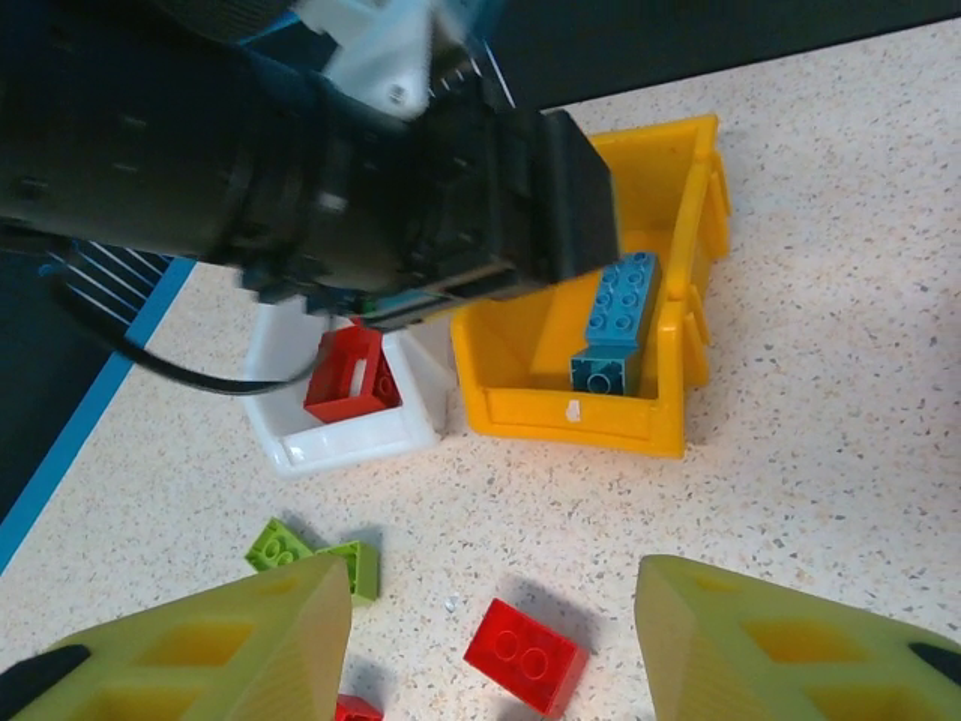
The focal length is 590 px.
If this photo were flipped top-to-bottom, which side of the red lego seen at [515, 652] would the green lego seen at [362, 559] be on: left or right?
Answer: left
If the green lego seen at [362, 559] were knocked directly away from the blue brick seen at [625, 299], would it slide toward the left or right edge of the picture?
Answer: left
